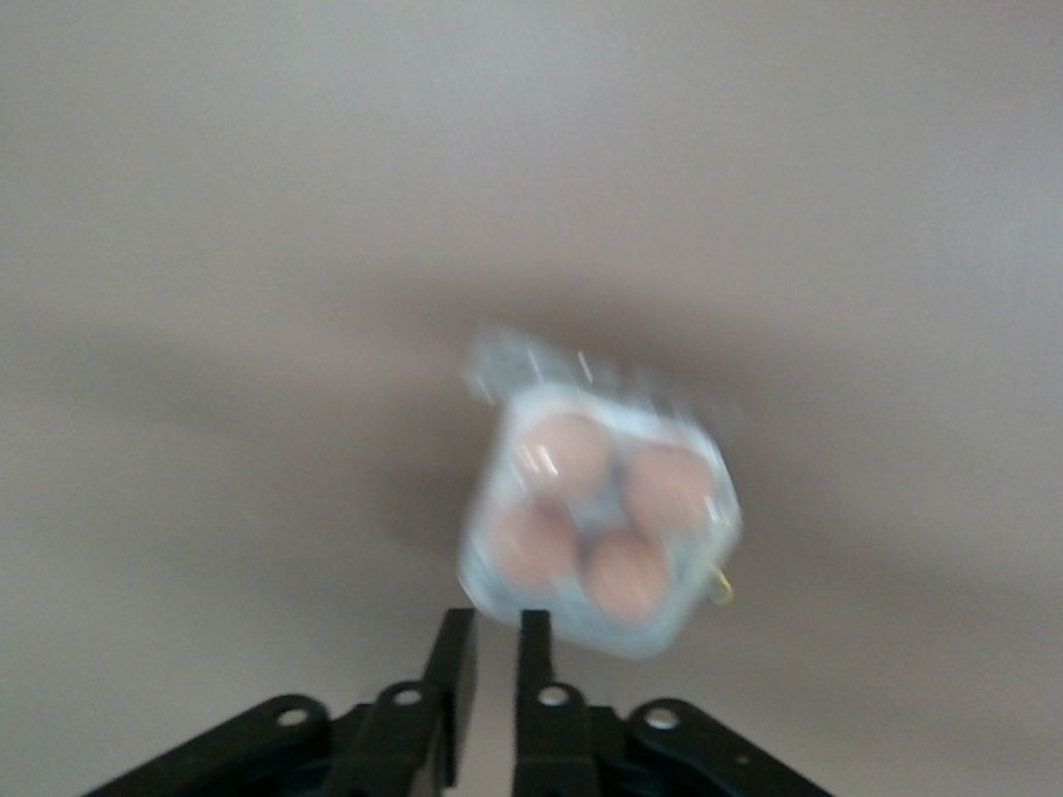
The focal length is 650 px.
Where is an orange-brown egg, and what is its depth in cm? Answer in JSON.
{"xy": [563, 452], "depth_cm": 27.3}
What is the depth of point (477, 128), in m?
0.267
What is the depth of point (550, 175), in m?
0.276
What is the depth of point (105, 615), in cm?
35.1
